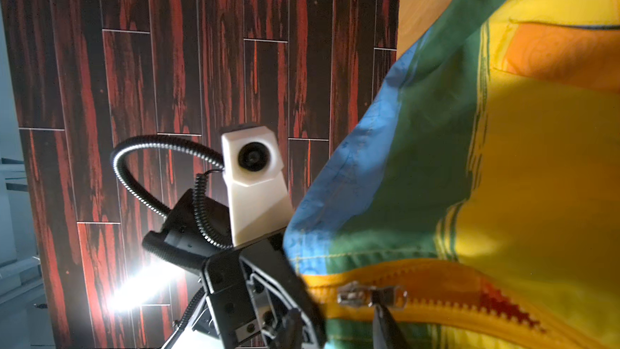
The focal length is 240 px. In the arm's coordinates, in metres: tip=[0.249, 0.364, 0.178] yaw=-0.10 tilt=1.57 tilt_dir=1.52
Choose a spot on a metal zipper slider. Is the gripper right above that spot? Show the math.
Metal zipper slider: pixel (370, 296)
Going straight down, the gripper lands at: (409, 322)
Error right in the image ≈ 0.003 m
Error up in the image ≈ 0.007 m
Image right, in the arm's axes = (cos(yaw), sin(yaw)) = (cos(-0.10), sin(-0.10)) = (0.995, -0.100)
Image up, in the arm's axes = (-sin(yaw), cos(yaw)) = (0.100, 0.995)
Move = error right × image right + error up × image up = 0.003 × (0.995, -0.100) + 0.007 × (0.100, 0.995) = (0.004, 0.007) m
Goal = tip + move = (0.249, 0.364) + (0.004, 0.007) = (0.253, 0.371) m
Length of the move = √(0.004² + 0.007²) = 0.008 m
Lined up (within 0.02 m)? 0.008 < 0.02, so yes
